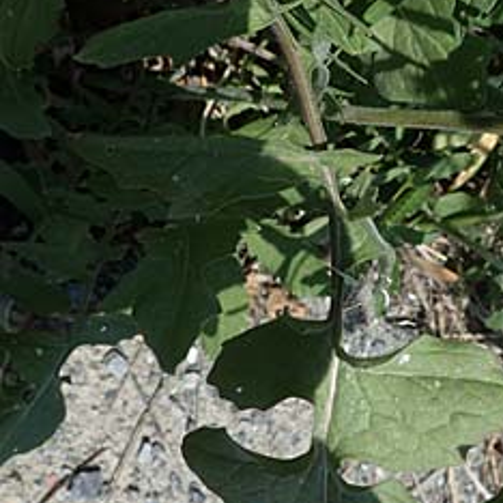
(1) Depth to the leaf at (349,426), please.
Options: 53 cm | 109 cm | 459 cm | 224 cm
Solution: 53 cm
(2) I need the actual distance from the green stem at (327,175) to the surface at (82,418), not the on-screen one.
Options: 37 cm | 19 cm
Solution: 19 cm
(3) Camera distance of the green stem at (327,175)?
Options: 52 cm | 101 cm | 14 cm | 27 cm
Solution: 52 cm
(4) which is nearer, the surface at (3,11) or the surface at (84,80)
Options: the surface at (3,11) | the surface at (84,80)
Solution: the surface at (3,11)
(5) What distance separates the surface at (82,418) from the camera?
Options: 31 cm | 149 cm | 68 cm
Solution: 68 cm
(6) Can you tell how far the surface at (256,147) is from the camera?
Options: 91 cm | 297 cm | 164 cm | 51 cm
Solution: 51 cm
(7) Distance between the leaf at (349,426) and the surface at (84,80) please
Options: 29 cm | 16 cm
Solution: 16 cm
